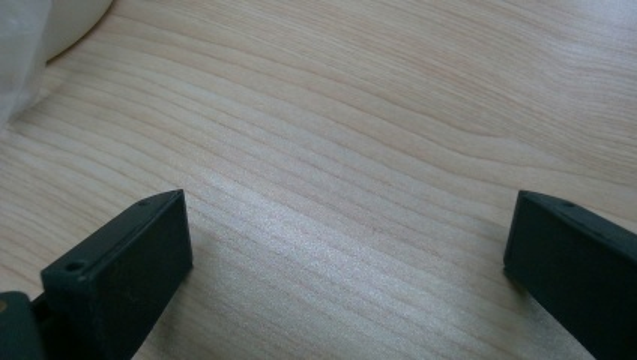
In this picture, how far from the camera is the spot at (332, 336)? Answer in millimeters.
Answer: 93 millimeters.
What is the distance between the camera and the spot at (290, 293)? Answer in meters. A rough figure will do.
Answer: 0.10 meters.
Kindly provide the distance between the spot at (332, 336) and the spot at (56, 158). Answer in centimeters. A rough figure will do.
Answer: 12 centimeters.
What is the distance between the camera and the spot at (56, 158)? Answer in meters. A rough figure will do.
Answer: 0.12 meters.
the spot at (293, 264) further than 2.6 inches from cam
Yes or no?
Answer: Yes.
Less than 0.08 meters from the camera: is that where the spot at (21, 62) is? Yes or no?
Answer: No.
